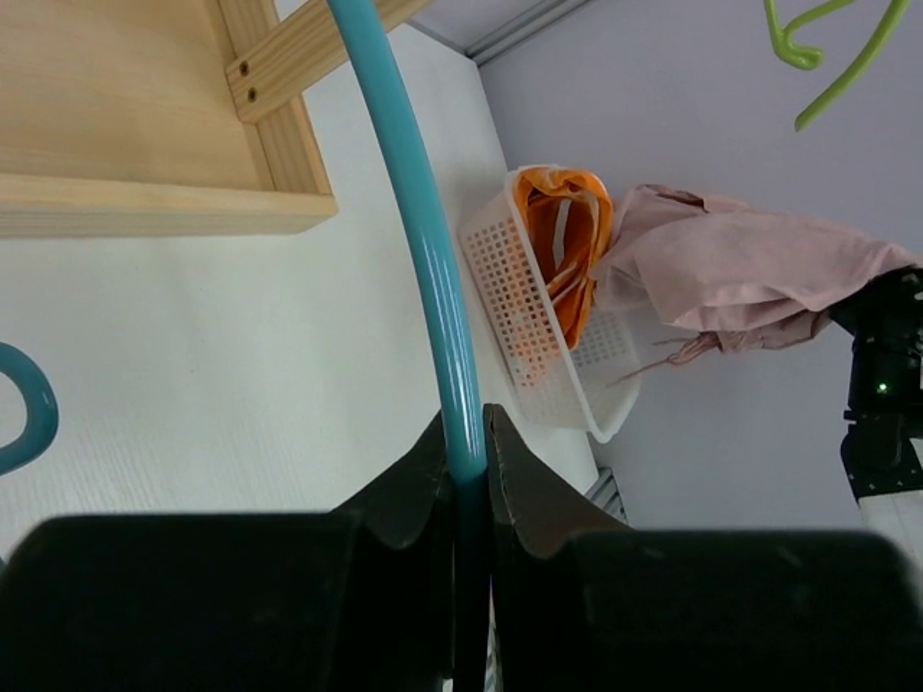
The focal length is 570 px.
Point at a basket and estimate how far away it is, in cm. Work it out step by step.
Location: (566, 388)
Edge pixels: (506, 184), (602, 441)
Apparent size = √((602 - 506)² + (441 - 184)²) = 274 px
Physical size ≈ 32.2 cm
Depth = focal length × physical size / apparent size = 570 × 32.2 / 274 = 67.0 cm
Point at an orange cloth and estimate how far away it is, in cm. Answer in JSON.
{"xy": [555, 191], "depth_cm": 60.1}
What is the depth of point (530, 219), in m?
0.661
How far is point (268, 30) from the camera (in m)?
0.450
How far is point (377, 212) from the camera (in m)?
0.592
